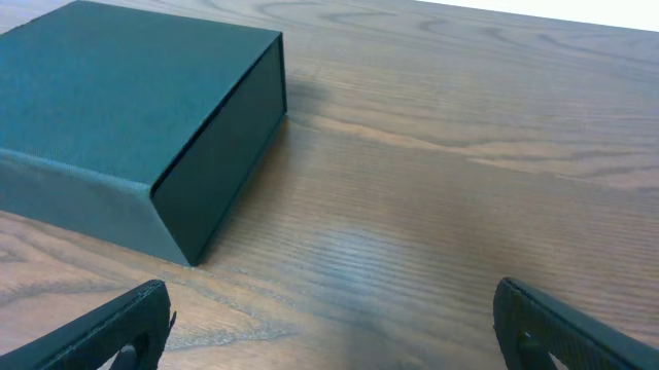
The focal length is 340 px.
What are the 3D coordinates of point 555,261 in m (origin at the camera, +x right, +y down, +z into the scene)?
(0.169, 0.058, 0.244)

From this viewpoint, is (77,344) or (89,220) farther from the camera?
(89,220)

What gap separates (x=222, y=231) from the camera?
25.1 centimetres

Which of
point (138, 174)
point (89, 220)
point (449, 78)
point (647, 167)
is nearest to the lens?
point (138, 174)

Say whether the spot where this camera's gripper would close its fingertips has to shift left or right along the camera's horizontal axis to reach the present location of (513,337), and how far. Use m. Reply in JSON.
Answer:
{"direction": "right", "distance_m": 0.048}

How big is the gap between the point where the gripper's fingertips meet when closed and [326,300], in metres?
0.13

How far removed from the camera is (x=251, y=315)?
0.21m

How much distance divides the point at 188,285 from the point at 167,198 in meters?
0.07

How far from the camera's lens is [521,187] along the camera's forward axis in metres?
0.29

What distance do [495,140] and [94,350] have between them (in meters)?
0.34

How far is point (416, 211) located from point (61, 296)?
0.26m

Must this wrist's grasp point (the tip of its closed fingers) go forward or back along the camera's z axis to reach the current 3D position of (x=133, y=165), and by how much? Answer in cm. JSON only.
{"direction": "forward", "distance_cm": 7.9}

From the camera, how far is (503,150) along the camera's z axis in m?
0.32

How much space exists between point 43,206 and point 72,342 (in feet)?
0.69

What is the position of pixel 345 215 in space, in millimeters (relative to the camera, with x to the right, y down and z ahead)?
(15, 25, 264)

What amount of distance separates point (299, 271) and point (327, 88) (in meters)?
0.22

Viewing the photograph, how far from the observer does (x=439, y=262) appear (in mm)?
241

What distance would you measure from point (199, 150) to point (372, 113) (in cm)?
19.8

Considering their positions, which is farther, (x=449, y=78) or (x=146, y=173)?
(x=449, y=78)

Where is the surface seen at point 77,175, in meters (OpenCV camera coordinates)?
(-0.128, -0.004, 0.171)

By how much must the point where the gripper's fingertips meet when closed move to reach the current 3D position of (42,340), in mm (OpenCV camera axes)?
(-54, -5, -32)

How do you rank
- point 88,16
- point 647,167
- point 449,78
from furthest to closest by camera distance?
1. point 449,78
2. point 647,167
3. point 88,16

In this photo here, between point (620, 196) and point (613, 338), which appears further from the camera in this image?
point (620, 196)

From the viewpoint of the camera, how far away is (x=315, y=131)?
32.4 centimetres

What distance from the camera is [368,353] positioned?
201mm

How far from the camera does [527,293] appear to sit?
0.269ft

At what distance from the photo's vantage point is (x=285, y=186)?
0.28 meters
